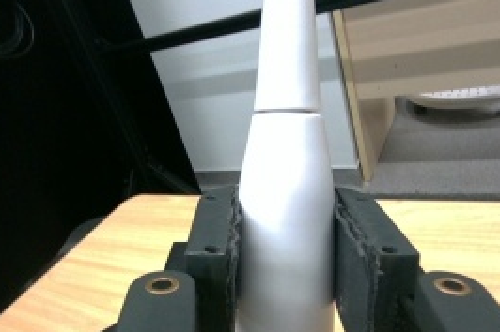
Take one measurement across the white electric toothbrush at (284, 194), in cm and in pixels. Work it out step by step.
Physical size ≈ 2.2 cm
Opposite edges: (239, 194), (333, 196)
Size in pixels = √((333 - 239)² + (196 - 194)²) = 94 px
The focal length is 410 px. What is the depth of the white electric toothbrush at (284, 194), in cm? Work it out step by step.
Distance = focal length × physical size / size in pixels = 410 × 2.2 / 94 = 9.6 cm
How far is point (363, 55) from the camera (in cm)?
129.6
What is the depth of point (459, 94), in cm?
161.7
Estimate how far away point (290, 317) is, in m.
0.092
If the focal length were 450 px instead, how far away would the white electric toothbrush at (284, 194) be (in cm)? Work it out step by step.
Distance = focal length × physical size / size in pixels = 450 × 2.2 / 94 = 10.5 cm
